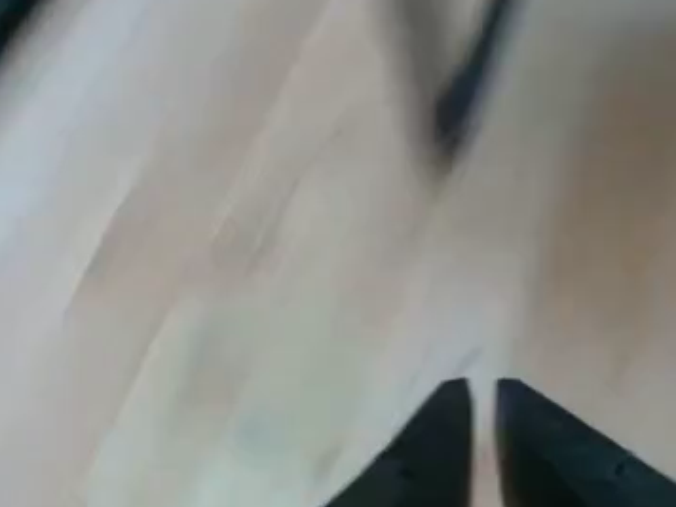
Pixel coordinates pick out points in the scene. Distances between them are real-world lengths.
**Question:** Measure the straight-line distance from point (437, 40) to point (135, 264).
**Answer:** 17.9 centimetres

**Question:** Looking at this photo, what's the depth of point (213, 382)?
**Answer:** 25.7 centimetres

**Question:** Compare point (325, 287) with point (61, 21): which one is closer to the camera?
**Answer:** point (325, 287)

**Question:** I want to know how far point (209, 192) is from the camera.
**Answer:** 30.0 centimetres

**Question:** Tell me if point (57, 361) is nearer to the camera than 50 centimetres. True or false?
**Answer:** true

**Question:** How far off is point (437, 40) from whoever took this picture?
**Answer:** 30.8 centimetres

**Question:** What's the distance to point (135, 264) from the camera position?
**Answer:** 29.2 centimetres

